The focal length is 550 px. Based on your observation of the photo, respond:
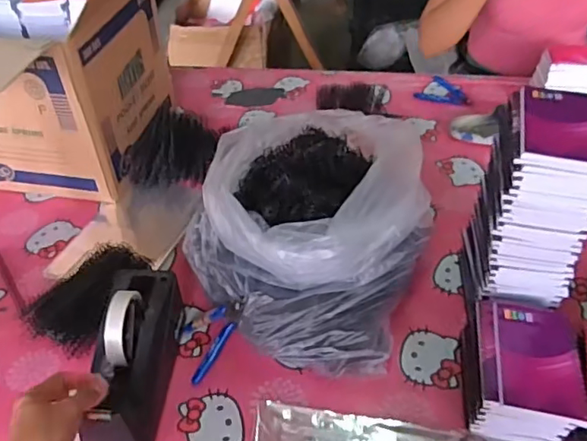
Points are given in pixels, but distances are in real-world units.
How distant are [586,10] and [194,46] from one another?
1.694m

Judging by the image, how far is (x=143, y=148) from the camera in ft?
3.304

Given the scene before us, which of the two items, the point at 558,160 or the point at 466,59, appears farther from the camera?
the point at 466,59

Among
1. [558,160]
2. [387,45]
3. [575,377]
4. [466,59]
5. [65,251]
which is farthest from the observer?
[387,45]

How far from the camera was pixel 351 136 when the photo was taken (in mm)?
896

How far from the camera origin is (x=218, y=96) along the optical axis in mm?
1228

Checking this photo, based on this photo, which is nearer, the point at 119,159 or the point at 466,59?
the point at 119,159

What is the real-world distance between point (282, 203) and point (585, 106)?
34.9 centimetres

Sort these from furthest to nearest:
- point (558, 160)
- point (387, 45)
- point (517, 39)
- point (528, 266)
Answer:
point (387, 45) > point (517, 39) > point (528, 266) > point (558, 160)

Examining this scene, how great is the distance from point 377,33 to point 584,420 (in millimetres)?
2255

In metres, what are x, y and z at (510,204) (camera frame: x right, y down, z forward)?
(0.226, -0.017, 0.586)

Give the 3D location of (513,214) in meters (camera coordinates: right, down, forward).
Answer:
(0.232, -0.007, 0.593)

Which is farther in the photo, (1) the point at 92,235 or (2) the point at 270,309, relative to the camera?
(1) the point at 92,235

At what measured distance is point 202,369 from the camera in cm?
68.7

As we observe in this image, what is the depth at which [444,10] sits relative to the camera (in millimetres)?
1245

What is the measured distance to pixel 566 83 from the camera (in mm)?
1055

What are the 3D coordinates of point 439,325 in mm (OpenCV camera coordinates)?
(194, 140, 750)

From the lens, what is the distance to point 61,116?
2.760ft

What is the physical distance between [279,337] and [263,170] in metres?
0.212

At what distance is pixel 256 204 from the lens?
0.682 metres

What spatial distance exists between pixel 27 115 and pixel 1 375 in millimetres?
401

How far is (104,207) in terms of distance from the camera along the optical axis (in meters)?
0.962

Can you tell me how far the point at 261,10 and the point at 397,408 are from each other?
2356 mm
